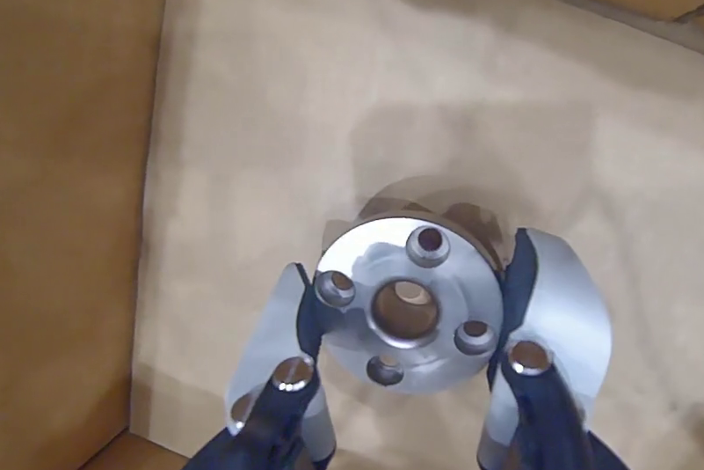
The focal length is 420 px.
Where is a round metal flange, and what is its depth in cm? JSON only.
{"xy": [396, 277], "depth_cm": 10.8}
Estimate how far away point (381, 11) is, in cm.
11.9
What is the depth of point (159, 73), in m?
0.139
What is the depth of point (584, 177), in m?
0.120
